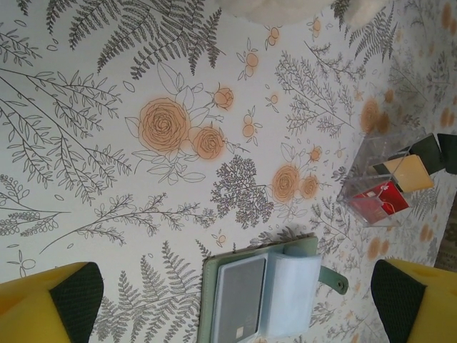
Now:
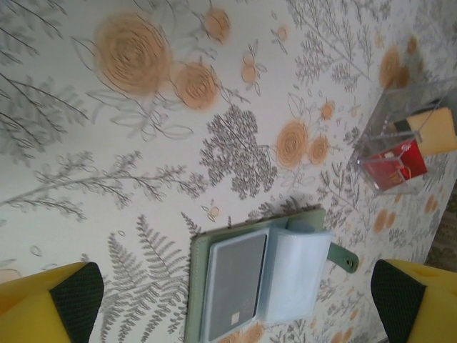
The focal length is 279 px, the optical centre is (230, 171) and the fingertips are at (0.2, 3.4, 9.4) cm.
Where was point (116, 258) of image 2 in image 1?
[146, 275]
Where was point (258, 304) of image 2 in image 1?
[260, 321]
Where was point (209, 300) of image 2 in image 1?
[217, 314]
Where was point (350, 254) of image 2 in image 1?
[342, 277]
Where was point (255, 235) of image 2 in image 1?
[256, 259]
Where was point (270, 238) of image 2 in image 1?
[269, 261]
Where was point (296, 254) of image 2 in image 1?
[291, 275]
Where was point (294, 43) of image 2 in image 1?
[284, 105]
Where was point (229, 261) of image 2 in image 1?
[234, 281]
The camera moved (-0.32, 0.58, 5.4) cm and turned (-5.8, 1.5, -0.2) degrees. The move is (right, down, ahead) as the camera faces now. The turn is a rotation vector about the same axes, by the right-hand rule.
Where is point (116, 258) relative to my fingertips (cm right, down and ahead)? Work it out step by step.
Same point in image 1: (146, 275)
Lens distortion: small
Without the rotation = (146, 275) rotated by (5.8, -1.5, 0.2) degrees = (140, 244)
Shift in x = 140 - 116 = 24 px
Pixels from centre = 140 - 230 = -90 px
Depth = (focal length * move right - pixels from centre * move ahead) / shift = (279 * (-0.32) - (-90) * 5.4) / 24 = (-89.28 - (-486)) / 24 = 396.72 / 24 = 16.5 cm
Right of the camera = (x - centre x) * depth / focal length = (116 - 230) * 16.5 / 279 = -6.7 cm
Down from the camera = (y - centre y) * depth / focal length = (258 - 171) * 16.5 / 279 = 5.1 cm
Offset = (right, down, depth) - fingertips = (-6.7, 5.1, 16.5) - (0.2, 3.4, 9.4) = (-6.9, 1.7, 7.1) cm
Between the fingers? no
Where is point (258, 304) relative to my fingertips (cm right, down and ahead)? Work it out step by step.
Same point in image 1: (260, 321)
Lens distortion: small
Without the rotation = (260, 321) rotated by (5.8, -1.5, 0.2) degrees = (251, 286)
Shift in y = 286 - 304 = -18 px
Pixels from centre = 286 - 171 = 115 px
Depth = (focal length * move down - pixels from centre * move ahead) / shift = (279 * 0.58 - 115 * 5.4) / (-18) = (161.82 - 621) / (-18) = -459.18 / (-18) = 25.5 cm
Right of the camera = (x - centre x) * depth / focal length = (258 - 230) * 25.5 / 279 = 2.6 cm
Down from the camera = (y - centre y) * depth / focal length = (304 - 171) * 25.5 / 279 = 12.2 cm
Offset = (right, down, depth) - fingertips = (2.6, 12.2, 25.5) - (0.2, 3.4, 9.4) = (2.4, 8.8, 16.1) cm
Between the fingers? no
